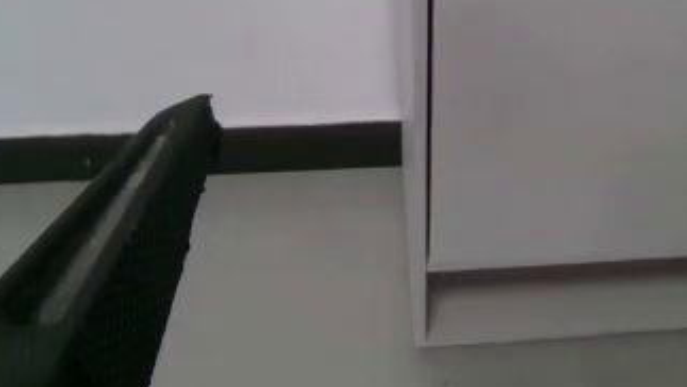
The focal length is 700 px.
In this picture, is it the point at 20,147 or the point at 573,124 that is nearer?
the point at 573,124

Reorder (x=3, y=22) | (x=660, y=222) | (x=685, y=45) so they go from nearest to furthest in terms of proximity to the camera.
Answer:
(x=685, y=45)
(x=660, y=222)
(x=3, y=22)

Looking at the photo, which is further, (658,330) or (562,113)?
(658,330)

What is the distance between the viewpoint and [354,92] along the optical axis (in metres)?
0.85

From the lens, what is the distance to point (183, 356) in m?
0.76

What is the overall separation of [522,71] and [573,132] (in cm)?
7.9

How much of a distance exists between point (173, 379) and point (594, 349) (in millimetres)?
443

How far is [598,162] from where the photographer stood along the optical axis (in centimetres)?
55.2

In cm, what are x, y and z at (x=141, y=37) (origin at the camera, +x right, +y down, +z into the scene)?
(-22.7, -17.7, 79.5)

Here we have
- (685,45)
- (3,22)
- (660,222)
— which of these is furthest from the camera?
(3,22)

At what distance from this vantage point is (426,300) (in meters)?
0.69

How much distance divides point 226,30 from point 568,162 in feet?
1.40

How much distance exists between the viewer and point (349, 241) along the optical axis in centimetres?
84.4

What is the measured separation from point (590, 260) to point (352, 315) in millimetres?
270

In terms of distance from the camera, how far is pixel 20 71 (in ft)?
2.71

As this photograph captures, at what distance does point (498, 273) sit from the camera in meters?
0.76

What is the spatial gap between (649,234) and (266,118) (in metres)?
0.47

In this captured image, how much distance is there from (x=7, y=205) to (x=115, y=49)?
26.1 centimetres

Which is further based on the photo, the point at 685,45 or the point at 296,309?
the point at 296,309

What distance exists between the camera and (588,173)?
56.0 cm

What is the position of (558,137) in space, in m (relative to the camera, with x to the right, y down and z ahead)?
(0.168, -0.045, 0.531)

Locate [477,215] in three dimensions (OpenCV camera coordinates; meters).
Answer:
(0.115, 0.019, 0.594)

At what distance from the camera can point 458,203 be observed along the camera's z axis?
1.908ft
